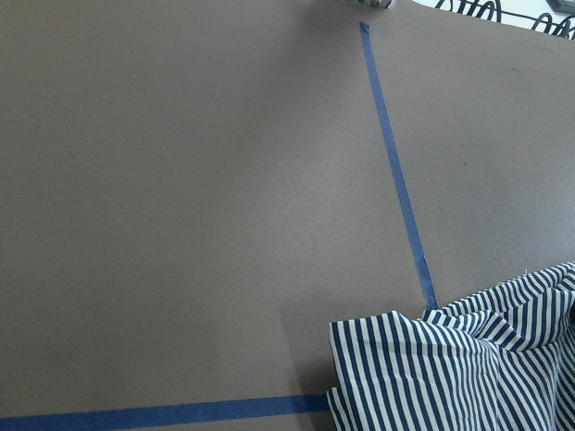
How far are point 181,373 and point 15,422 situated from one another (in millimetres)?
83

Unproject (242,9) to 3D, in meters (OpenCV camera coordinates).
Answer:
(-0.042, -0.190, 0.397)

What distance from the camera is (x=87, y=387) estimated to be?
0.227 m

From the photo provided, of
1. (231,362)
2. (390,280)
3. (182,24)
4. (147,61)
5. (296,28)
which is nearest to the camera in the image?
(231,362)

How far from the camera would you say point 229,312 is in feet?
0.876

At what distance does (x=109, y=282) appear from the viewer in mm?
254

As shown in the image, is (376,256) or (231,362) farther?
(376,256)

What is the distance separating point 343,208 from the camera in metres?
0.327

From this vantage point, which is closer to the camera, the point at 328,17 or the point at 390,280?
the point at 390,280

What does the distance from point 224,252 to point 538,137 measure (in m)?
0.352

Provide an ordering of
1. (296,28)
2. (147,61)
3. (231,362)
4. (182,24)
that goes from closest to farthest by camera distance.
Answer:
(231,362)
(147,61)
(182,24)
(296,28)

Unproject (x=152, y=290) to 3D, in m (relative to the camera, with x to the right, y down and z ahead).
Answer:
(-0.081, 0.046, 0.259)

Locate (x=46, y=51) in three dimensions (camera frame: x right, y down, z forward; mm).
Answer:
(-178, -121, 317)

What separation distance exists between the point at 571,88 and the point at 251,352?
19.15 inches

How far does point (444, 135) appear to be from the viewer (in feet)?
1.308

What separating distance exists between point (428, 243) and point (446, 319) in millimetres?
65

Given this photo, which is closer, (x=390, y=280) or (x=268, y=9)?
(x=390, y=280)

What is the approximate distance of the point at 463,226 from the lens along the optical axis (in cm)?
35.5

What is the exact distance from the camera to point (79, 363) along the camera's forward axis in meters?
0.231

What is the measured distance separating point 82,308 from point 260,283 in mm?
106

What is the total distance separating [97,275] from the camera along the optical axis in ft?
0.835

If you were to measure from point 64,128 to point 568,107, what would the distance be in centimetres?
50.6

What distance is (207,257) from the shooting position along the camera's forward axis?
0.915 ft
